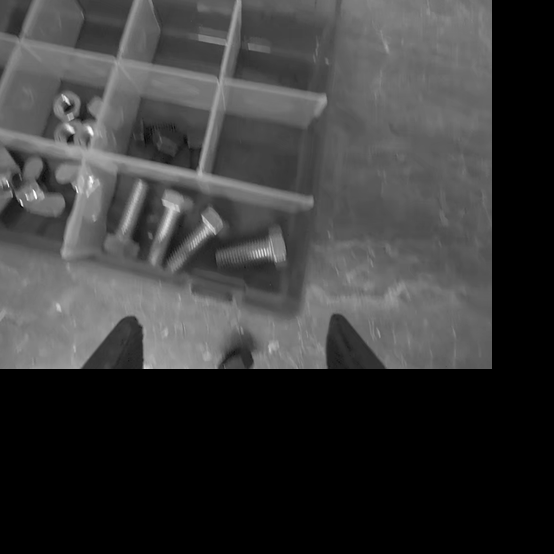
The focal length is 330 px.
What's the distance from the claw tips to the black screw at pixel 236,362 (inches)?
5.5 inches
